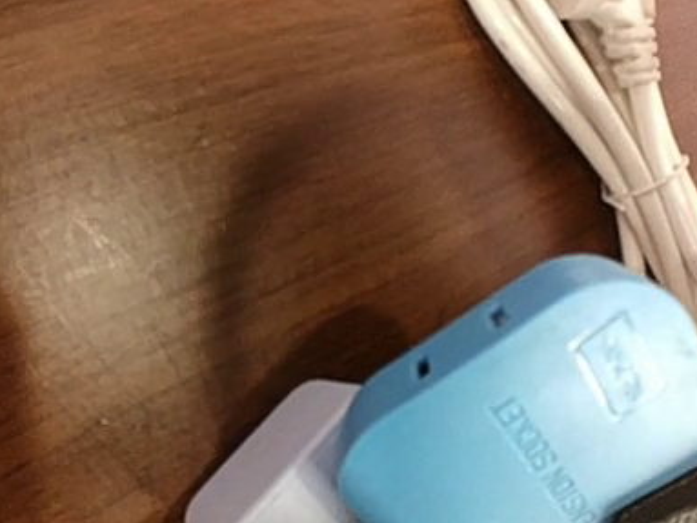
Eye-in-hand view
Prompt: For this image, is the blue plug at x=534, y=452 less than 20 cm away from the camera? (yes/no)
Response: yes

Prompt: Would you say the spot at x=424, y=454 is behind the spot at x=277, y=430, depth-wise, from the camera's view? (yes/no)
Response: no

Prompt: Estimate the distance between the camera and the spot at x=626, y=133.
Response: Somewhere near 15.7 cm.

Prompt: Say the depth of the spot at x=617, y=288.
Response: About 7.3 cm.

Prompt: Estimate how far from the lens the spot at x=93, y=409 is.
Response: Its depth is about 10.2 cm.

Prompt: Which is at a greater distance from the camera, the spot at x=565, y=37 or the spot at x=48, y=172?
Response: the spot at x=565, y=37

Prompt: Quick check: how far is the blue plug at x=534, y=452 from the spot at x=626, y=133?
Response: Looks like 11.4 cm.

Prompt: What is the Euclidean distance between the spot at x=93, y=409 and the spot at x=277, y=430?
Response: roughly 3.4 cm

